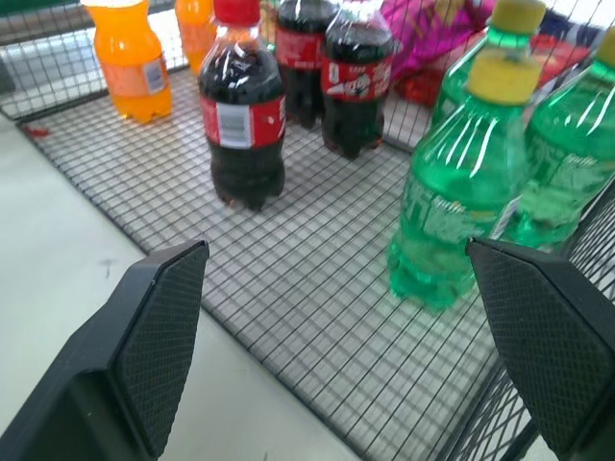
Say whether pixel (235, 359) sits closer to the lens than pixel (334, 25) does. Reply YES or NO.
YES
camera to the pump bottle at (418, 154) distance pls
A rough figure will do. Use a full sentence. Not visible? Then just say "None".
None
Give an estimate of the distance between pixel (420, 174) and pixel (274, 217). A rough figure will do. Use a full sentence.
The distance separating pixel (420, 174) and pixel (274, 217) is roughly 15 centimetres.
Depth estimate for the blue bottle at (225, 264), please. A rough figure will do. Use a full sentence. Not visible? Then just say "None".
None
